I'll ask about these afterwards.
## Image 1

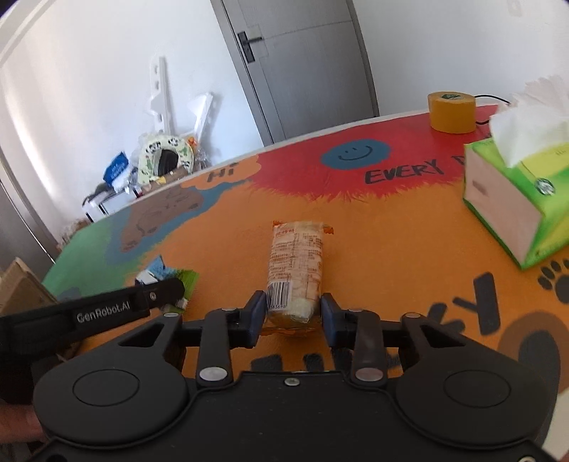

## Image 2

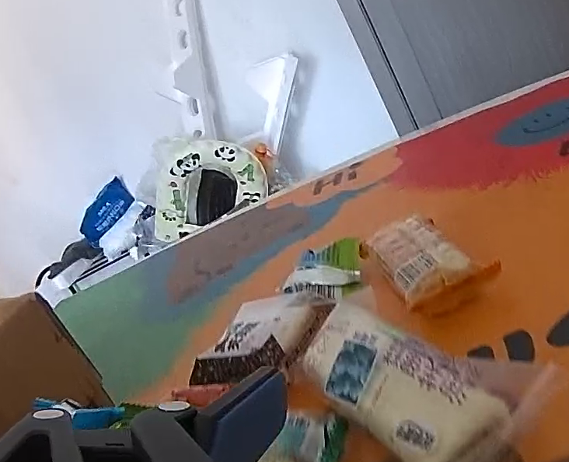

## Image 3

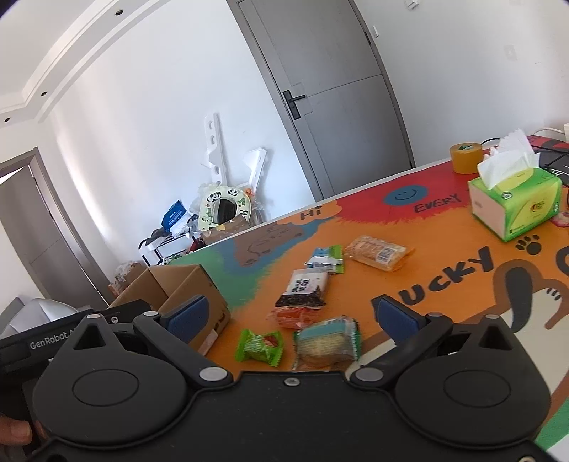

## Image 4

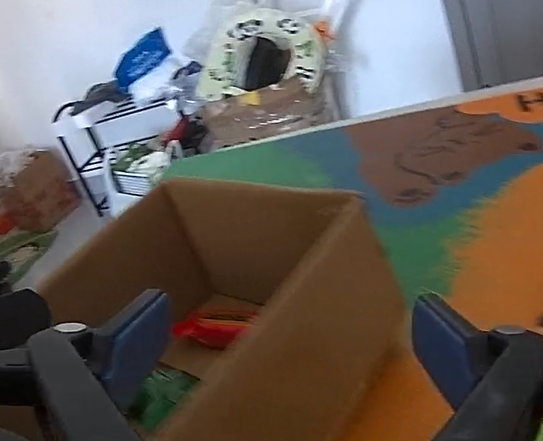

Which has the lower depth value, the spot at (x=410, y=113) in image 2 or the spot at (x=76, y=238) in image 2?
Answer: The spot at (x=410, y=113) in image 2 is in front.
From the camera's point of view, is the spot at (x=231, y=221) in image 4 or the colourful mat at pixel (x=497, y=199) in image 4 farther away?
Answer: The more distant is the colourful mat at pixel (x=497, y=199) in image 4.
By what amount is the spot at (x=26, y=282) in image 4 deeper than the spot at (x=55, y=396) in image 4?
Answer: 204.7 centimetres more distance.
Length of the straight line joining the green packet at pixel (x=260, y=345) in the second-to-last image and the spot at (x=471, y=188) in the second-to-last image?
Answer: It comes to 35.2 centimetres.
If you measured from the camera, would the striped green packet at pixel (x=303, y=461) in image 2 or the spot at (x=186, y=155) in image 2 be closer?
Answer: The striped green packet at pixel (x=303, y=461) in image 2 is in front.
